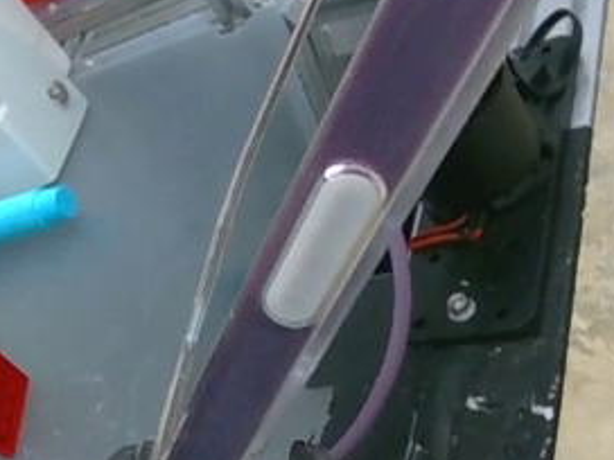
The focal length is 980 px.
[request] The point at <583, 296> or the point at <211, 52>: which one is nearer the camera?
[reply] the point at <583, 296>
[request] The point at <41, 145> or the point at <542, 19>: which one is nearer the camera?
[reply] the point at <542, 19>
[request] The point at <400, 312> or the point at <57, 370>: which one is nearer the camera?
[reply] the point at <400, 312>
